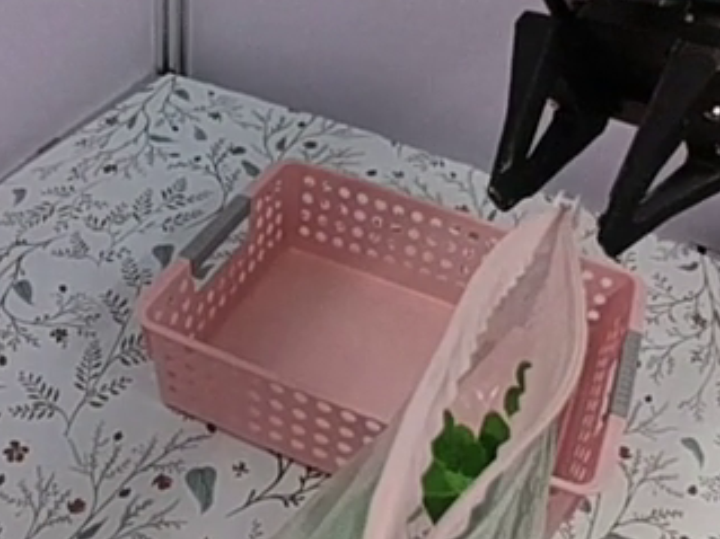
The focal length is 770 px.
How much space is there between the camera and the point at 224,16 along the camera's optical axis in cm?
85.2

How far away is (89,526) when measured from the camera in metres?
0.421

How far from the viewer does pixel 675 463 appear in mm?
505

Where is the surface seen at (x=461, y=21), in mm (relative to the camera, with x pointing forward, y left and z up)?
(749, -103, 252)

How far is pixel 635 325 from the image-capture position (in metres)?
0.485

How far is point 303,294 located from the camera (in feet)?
1.948

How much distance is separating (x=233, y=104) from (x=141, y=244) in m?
0.259

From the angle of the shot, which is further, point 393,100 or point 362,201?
point 393,100

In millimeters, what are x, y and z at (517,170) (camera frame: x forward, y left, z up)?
(299, -63, 39)

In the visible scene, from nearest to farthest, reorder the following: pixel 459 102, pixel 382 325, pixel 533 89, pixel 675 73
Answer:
1. pixel 675 73
2. pixel 533 89
3. pixel 382 325
4. pixel 459 102

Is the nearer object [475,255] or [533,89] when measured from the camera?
[533,89]

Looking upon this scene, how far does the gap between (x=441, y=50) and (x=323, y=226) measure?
276mm

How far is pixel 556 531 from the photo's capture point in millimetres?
454

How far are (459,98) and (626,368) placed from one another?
0.422 m

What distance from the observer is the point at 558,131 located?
31.9cm

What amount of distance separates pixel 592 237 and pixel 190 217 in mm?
370

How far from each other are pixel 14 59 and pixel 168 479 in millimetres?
441

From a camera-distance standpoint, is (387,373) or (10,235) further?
(10,235)

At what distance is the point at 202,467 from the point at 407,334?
7.45 inches

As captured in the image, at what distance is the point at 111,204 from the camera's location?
661mm

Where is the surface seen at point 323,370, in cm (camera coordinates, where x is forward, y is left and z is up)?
(53.7, 2.5, -7.1)

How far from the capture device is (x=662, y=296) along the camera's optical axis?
64.7 centimetres

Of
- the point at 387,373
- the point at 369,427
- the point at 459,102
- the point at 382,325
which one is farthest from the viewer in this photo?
the point at 459,102
